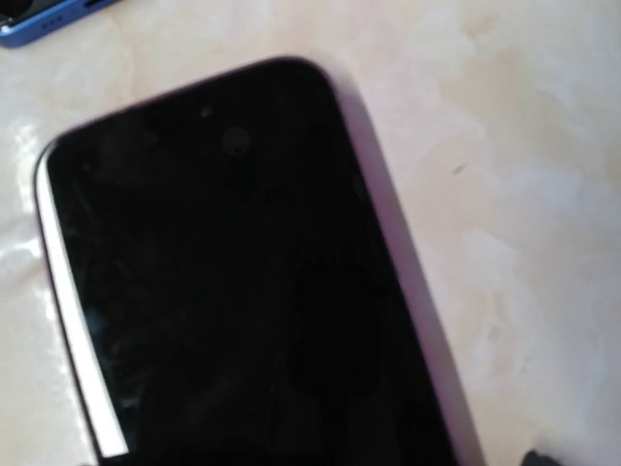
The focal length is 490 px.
Estimate how far from the lens the surface at x=576, y=171 is. [cm] Leave out the unit.
10.6

Depth to the surface at x=100, y=141, please. [cm] Leave out the unit.
10.4

For this image, determine the depth of the surface at x=443, y=190. [cm] Leave out the unit.
10.6

Let me know the depth of the surface at x=539, y=276. [cm] Leave out the unit.
10.2

Say the depth of the surface at x=593, y=258. [cm] Leave out the unit.
10.2

Please report the distance between the lens and the surface at x=154, y=192. [cm] Leave out the unit.
9.9

For this image, determine the depth of the surface at x=357, y=161. [cm] Leave out the unit.
9.6

